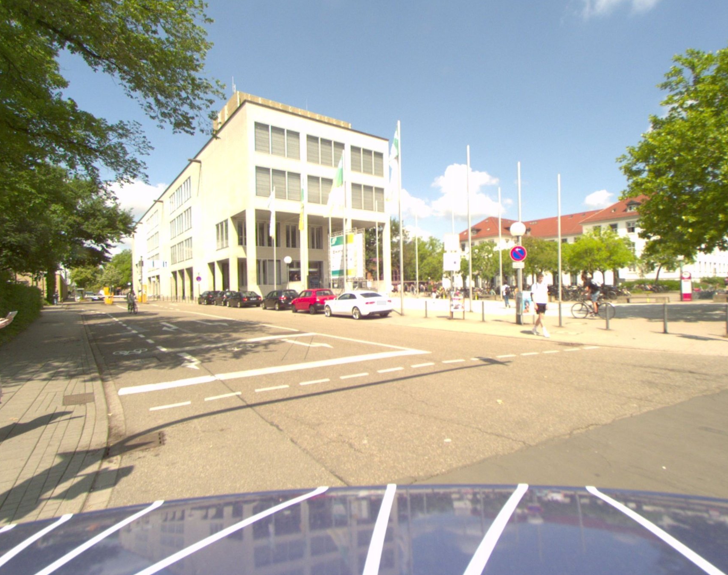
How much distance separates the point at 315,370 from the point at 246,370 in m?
1.52

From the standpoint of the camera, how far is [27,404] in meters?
6.38

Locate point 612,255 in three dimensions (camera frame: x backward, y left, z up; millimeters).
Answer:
(-30308, -20374, 2616)

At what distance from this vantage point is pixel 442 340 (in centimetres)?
1134

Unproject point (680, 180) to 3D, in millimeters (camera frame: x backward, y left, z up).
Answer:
(-13277, -11501, 3885)

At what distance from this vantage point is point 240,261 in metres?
47.9

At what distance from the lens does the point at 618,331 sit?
37.0ft

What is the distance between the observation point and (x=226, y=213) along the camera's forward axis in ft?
141

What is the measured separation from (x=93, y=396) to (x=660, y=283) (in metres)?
49.4

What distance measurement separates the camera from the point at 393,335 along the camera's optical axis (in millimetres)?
12573

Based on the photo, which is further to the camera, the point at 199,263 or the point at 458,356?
the point at 199,263

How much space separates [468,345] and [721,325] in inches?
326

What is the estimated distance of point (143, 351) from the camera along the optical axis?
38.2ft

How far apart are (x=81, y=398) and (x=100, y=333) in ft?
39.8

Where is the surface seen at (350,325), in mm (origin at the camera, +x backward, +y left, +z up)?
(-17311, 543, -1702)

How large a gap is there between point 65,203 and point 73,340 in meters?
9.78

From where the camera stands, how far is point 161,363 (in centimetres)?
963

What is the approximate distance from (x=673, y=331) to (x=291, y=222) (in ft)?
131

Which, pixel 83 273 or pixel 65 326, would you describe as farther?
pixel 83 273

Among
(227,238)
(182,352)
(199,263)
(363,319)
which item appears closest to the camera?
(182,352)

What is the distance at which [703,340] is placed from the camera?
916 cm

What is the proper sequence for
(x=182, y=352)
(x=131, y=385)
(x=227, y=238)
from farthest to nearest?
(x=227, y=238), (x=182, y=352), (x=131, y=385)

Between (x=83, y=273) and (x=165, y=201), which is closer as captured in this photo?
(x=165, y=201)
